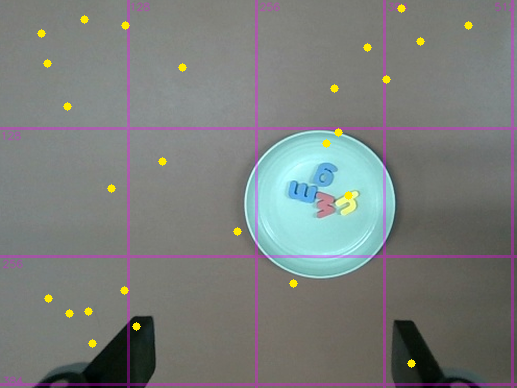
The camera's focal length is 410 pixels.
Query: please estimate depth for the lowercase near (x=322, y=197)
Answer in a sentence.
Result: Along the camera's viewing axis, the lowercase near (x=322, y=197) is 55.3 centimeters out.
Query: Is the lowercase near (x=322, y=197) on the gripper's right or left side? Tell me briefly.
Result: The lowercase near (x=322, y=197) is positioned to the gripper's right.
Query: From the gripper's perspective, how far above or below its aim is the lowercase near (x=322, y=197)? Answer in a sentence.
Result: In the eye-in-hand camera, the up/down gap between the gripper's aim and the lowercase near (x=322, y=197) is 1.3 centimeters up.
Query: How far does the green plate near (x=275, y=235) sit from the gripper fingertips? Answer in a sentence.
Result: Distance from the claw tips to the green plate near (x=275, y=235) is estimated at 40.2 centimeters.
